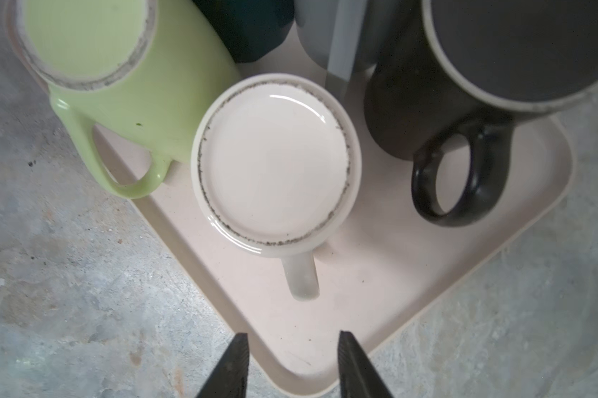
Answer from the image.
Q1. What gripper opening do I need for the white mug at (277, 155) (mm)?
A1. I'd say 78 millimetres.

Q2. Camera-to-white mug at (277, 155) range (mm)?
A2. Maybe 110 millimetres.

